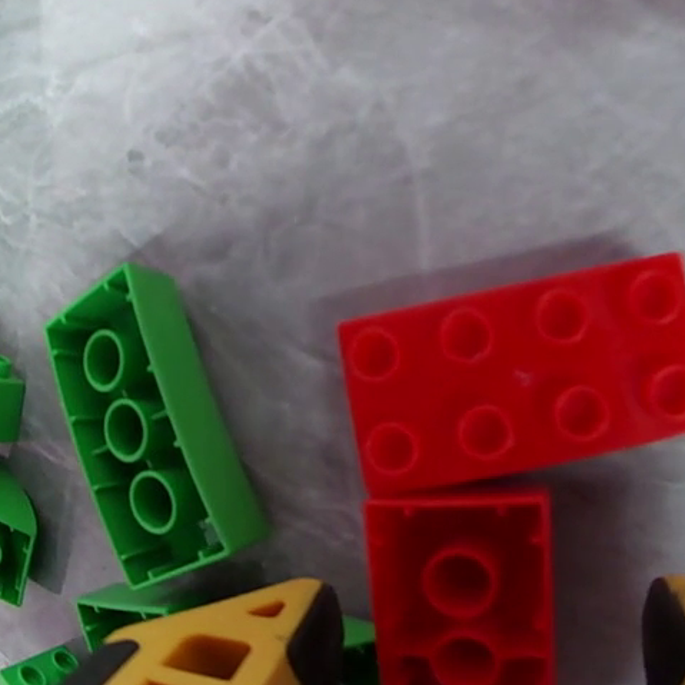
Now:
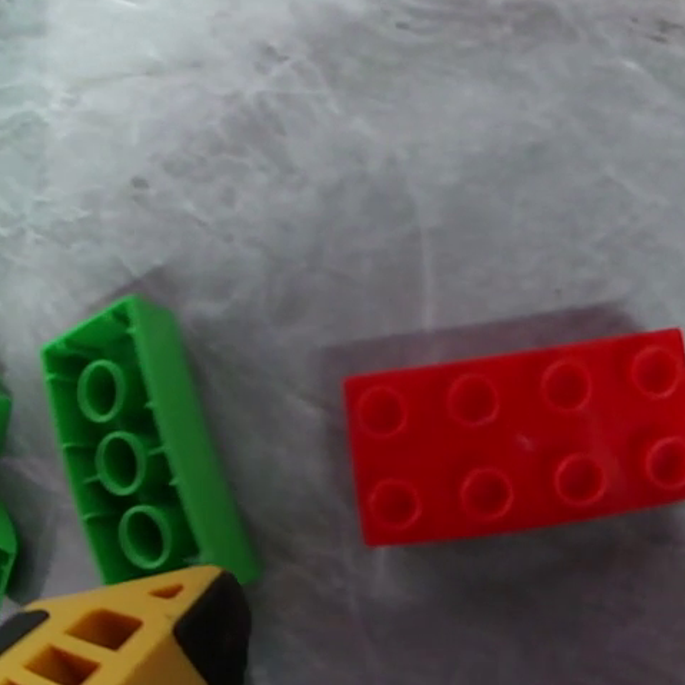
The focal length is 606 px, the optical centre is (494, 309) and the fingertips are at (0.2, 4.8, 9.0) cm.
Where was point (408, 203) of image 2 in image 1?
[398, 148]
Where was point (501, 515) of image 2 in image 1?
[501, 454]
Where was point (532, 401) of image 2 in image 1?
[527, 333]
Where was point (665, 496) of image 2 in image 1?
[673, 429]
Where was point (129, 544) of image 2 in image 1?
[139, 510]
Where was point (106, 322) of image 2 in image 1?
[105, 292]
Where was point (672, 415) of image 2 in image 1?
[675, 342]
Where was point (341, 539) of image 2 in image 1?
[348, 491]
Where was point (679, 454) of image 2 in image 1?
out of view
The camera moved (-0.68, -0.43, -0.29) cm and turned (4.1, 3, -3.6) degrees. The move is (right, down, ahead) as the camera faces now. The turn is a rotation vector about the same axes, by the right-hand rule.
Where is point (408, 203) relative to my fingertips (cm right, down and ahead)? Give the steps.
Match in image 1: (398, 148)
Lens distortion: small
Without the rotation = (398, 148) rotated by (-4.1, -3, 3.6) degrees = (376, 186)
Parallax in x = 376 - 408 = -32 px
Pixels from centre = 376 - 494 = -118 px
Depth = (focal length * move right - pixels from centre * move ahead) / parallax = (606 * (-0.68) - (-118) * (-0.29)) / (-32) = (-412.08 - 34.22) / (-32) = -446.3 / (-32) = 13.9 cm
Right of the camera = (x - centre x) * depth / focal length = (408 - 494) * 13.9 / 606 = -2.0 cm
Down from the camera = (y - centre y) * depth / focal length = (203 - 309) * 13.9 / 606 = -2.4 cm
Offset = (right, down, depth) - fingertips = (-2.0, -2.4, 13.9) - (0.2, 4.8, 9.0) = (-2.2, -7.2, 4.9) cm
Is that point where the fingertips would close? no
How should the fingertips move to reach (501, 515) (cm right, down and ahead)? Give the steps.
Match in image 1: (501, 454)
Lens distortion: small
Without the rotation = (501, 454) rotated by (-4.1, -3, 3.6) degrees = (458, 500)
Parallax in x = 458 - 501 = -43 px
Pixels from centre = 458 - 494 = -36 px
Depth = (focal length * move right - pixels from centre * move ahead) / parallax = (606 * (-0.68) - (-36) * (-0.29)) / (-43) = (-412.08 - 10.44) / (-43) = -422.52 / (-43) = 9.8 cm
Right of the camera: about 0.1 cm
Down from the camera: about 3.5 cm
Offset = (right, down, depth) - fingertips = (0.1, 3.5, 9.8) - (0.2, 4.8, 9.0) = (-0.1, -1.3, 0.8) cm
Is that point where the fingertips would close? maybe
